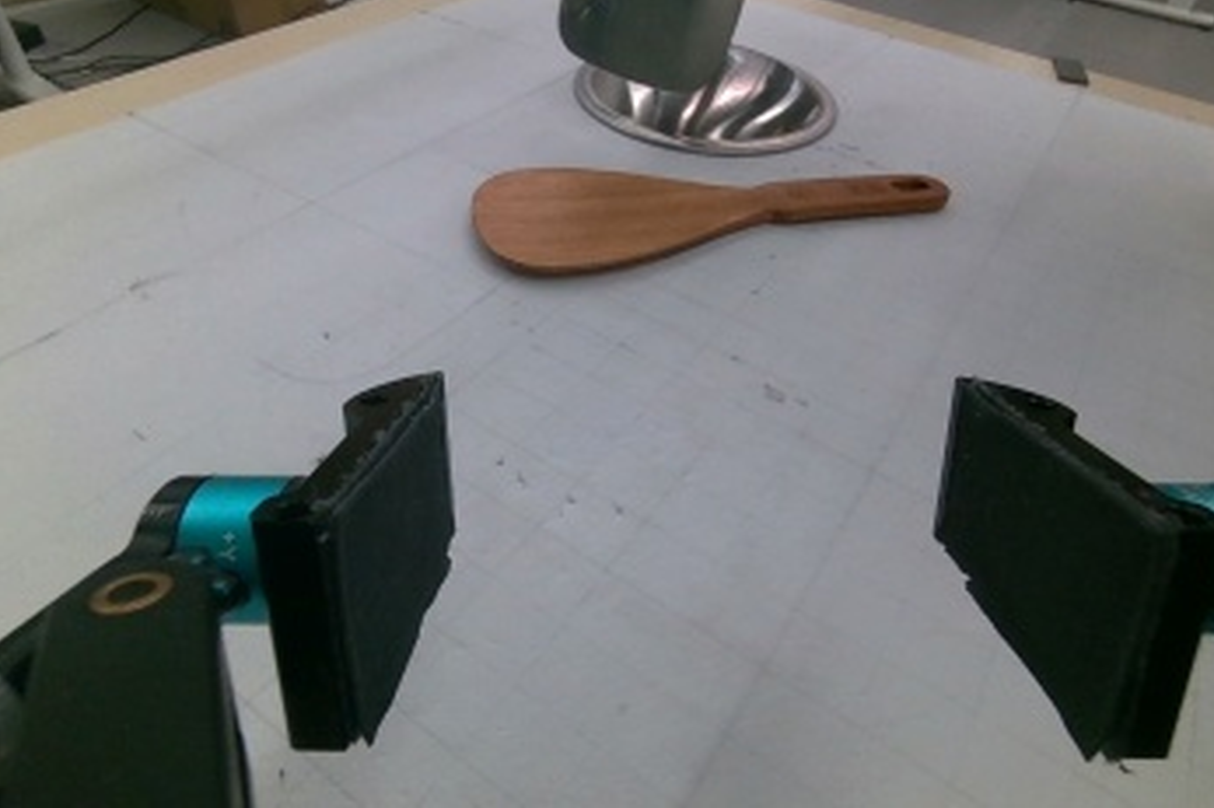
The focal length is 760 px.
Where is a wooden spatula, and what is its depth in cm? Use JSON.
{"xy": [565, 222], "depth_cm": 31.5}
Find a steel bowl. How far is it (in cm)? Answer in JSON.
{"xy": [760, 113], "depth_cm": 41.3}
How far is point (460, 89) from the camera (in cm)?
41.6
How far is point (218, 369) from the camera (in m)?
0.251
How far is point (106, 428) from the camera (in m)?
0.229
